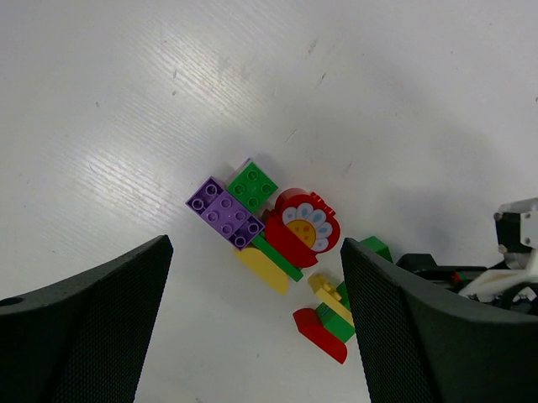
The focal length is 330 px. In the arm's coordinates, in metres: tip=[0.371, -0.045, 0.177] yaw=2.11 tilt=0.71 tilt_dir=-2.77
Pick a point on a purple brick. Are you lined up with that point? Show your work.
Purple brick: at (210, 191)
Spot straight below the gripper: (239, 196)
Gap right in the image: about -0.024 m
Gap up in the image: about 0.005 m
Image right, in the arm's axes = (cos(yaw), sin(yaw)) = (cos(2.11), sin(2.11)) = (-0.513, 0.858)
Image up, in the arm's axes = (-sin(yaw), cos(yaw)) = (-0.858, -0.513)
Move = gap right * image right + gap up * image up = -0.024 * (-0.513, 0.858) + 0.005 * (-0.858, -0.513) = (0.008, -0.023) m
Goal = tip + move = (0.371, -0.045) + (0.008, -0.023) = (0.379, -0.068) m
Length of the move = sqrt(0.008^2 + (-0.023)^2) = 0.024 m
Lined up (within 0.02 m)? 0.024 >= 0.02, so no
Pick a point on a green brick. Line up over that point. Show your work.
Green brick: at (250, 186)
Spot straight below the gripper: (239, 196)
Gap right in the image: about 0.009 m
Gap up in the image: about 0.009 m
Image right, in the arm's axes = (cos(yaw), sin(yaw)) = (cos(2.11), sin(2.11)) = (-0.513, 0.858)
Image up, in the arm's axes = (-sin(yaw), cos(yaw)) = (-0.858, -0.513)
Move = gap right * image right + gap up * image up = 0.009 * (-0.513, 0.858) + 0.009 * (-0.858, -0.513) = (-0.012, 0.003) m
Goal = tip + move = (0.371, -0.045) + (-0.012, 0.003) = (0.359, -0.042) m
Length of the move = sqrt((-0.012)^2 + 0.003^2) = 0.012 m
Lined up before the move (within 0.02 m)? 0.012 < 0.02, so yes
